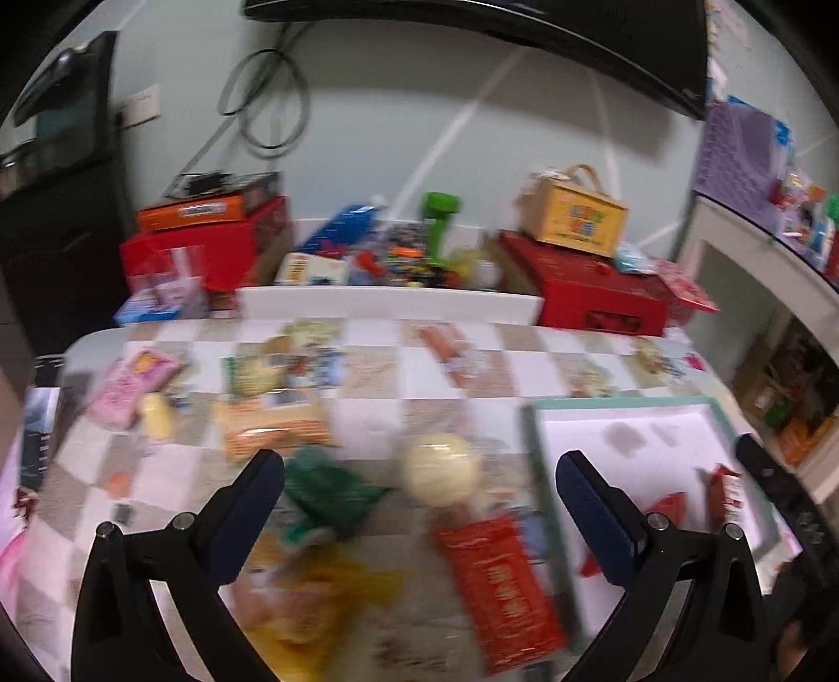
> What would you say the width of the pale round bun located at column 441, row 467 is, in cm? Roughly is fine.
Somewhere near 6 cm.
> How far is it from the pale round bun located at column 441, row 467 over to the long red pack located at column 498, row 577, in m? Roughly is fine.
About 0.09 m apart.
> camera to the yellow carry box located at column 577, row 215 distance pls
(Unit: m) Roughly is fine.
The depth is 0.54 m.
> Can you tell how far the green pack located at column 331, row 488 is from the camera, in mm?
I'd estimate 204 mm.
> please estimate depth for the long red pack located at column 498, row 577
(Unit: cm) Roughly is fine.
18 cm or so.
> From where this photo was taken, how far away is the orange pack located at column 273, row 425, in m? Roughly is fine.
About 0.22 m.
